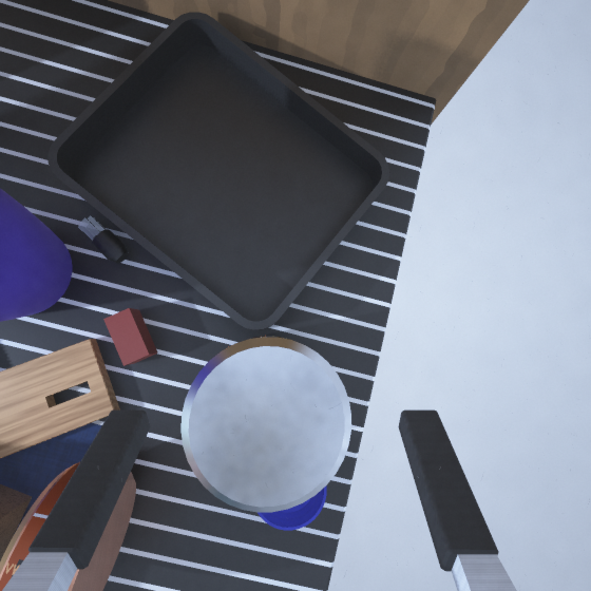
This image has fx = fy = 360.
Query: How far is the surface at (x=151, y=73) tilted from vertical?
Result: 0 deg
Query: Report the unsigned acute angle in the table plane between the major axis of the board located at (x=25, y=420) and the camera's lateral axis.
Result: 21 deg
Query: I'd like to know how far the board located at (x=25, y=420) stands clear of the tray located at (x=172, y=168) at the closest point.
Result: 0.071 meters
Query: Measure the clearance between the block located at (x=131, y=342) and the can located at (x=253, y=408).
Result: 0.045 meters
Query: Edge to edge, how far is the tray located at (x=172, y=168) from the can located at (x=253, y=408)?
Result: 0.004 meters
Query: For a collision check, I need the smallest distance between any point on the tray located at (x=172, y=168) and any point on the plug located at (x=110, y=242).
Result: 0.006 meters
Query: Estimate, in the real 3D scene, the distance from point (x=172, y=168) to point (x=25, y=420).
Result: 0.200 meters
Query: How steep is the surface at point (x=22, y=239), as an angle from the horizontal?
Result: 84 deg
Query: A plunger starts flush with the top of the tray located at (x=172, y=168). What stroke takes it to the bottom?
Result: 0.023 meters
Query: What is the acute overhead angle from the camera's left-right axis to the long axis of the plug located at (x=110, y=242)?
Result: 44 deg
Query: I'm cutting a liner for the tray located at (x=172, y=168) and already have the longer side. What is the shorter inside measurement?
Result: 0.146 meters
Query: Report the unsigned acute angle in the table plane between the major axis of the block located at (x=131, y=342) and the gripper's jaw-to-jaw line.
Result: 65 deg
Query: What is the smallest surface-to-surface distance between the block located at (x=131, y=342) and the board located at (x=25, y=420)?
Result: 0.017 meters
